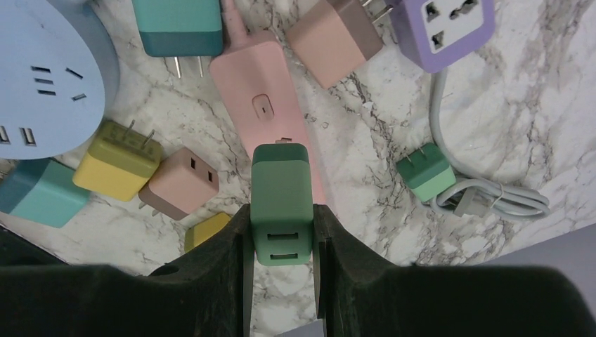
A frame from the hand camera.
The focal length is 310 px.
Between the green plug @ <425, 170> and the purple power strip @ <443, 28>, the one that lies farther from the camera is the green plug.
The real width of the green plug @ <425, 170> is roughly 41 millimetres.
